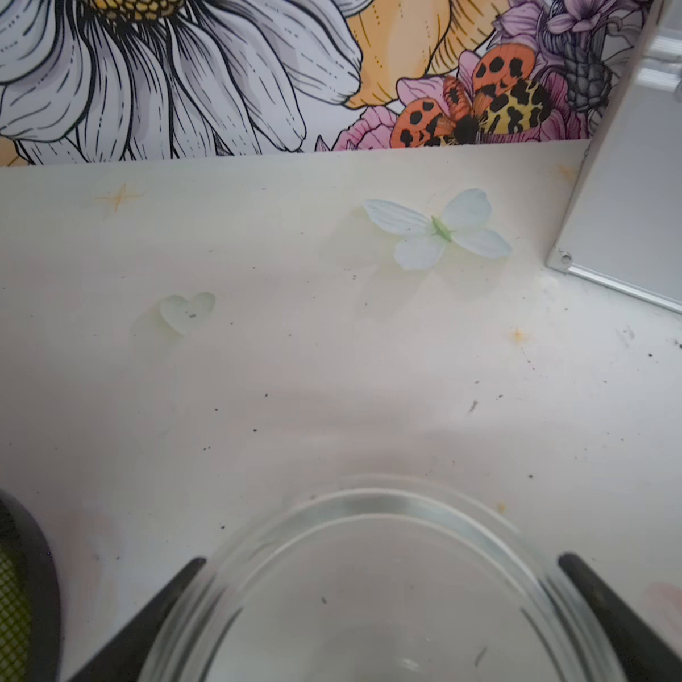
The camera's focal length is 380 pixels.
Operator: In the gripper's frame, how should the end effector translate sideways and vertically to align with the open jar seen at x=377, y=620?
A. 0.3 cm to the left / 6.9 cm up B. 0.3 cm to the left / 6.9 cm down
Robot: B. 0.3 cm to the left / 6.9 cm down
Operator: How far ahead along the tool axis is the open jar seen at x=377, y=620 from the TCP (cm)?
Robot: 3.0 cm
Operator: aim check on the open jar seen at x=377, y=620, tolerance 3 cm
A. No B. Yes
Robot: A. No
